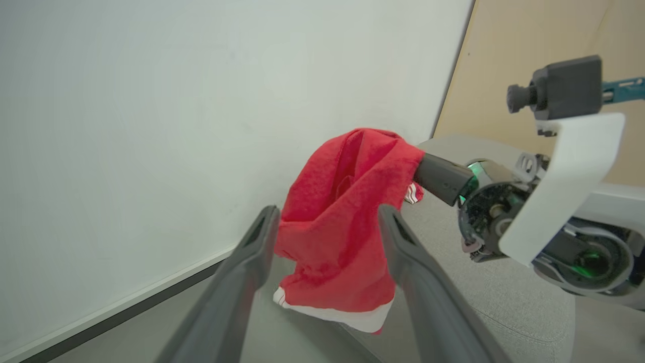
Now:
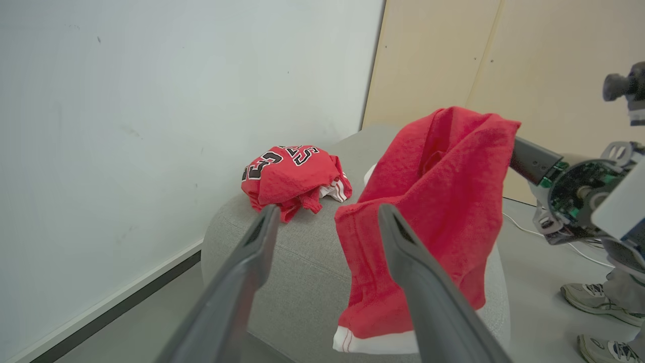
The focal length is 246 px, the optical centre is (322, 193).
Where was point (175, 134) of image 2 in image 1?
[273, 135]
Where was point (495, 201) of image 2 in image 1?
moved
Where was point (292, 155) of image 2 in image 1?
hidden
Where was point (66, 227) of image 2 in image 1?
[193, 199]
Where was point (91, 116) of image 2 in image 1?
[220, 119]
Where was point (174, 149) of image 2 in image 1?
[271, 147]
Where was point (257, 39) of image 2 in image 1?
[346, 54]
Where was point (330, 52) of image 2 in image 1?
[410, 62]
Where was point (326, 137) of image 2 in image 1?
hidden
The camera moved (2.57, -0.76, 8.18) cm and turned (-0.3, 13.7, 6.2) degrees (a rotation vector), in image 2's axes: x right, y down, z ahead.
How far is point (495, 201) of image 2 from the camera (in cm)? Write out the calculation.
In image 1: it moved, so can't triangulate
Depth by eye ≈ 15.5 cm
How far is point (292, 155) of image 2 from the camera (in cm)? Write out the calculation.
In image 1: hidden, so can't triangulate
Depth by eye ≈ 45.3 cm
